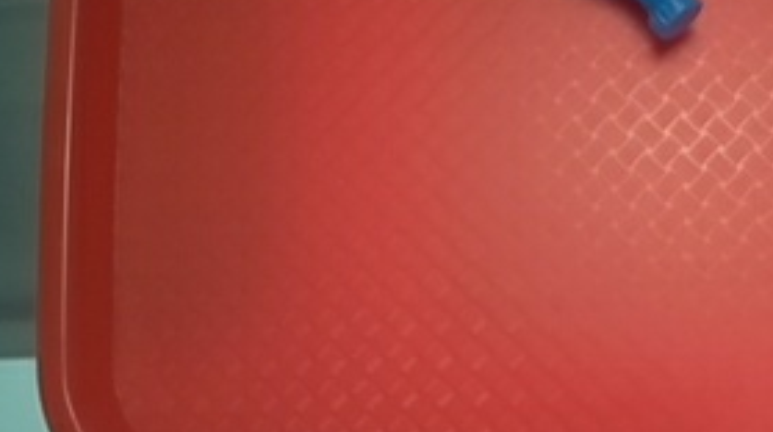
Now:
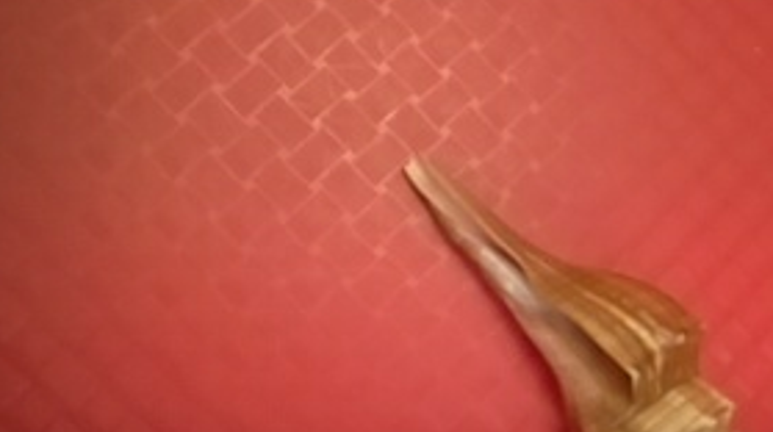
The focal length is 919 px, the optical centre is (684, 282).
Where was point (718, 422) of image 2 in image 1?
out of view
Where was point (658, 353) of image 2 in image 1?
out of view
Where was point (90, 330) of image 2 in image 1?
out of view
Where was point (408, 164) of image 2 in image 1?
out of view
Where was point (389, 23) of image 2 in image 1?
out of view
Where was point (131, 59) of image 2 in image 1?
out of view
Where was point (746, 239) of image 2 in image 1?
out of view
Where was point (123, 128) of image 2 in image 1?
out of view
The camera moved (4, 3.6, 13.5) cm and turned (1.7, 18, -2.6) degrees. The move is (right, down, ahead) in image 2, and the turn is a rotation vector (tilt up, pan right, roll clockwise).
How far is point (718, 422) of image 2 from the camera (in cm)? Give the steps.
Same point in image 1: out of view, so can't triangulate
Estimated depth ≈ 16.1 cm
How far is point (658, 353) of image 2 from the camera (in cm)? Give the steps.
Same point in image 1: out of view, so can't triangulate
Estimated depth ≈ 15.5 cm
